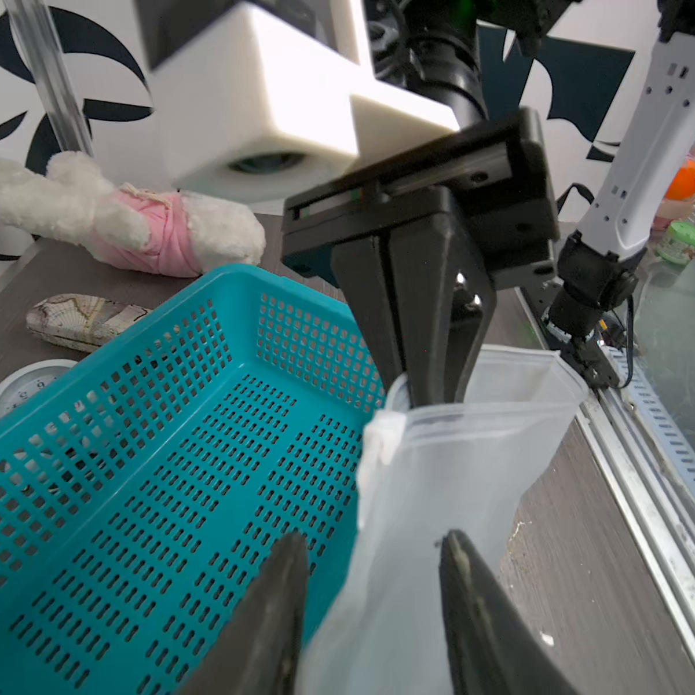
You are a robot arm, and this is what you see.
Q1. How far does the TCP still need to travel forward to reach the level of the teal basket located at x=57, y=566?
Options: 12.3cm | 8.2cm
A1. 12.3cm

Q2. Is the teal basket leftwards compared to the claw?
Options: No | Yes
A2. Yes

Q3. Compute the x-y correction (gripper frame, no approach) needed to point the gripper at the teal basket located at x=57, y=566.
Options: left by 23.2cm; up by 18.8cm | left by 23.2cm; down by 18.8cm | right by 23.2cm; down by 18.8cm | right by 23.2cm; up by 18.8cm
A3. left by 23.2cm; down by 18.8cm

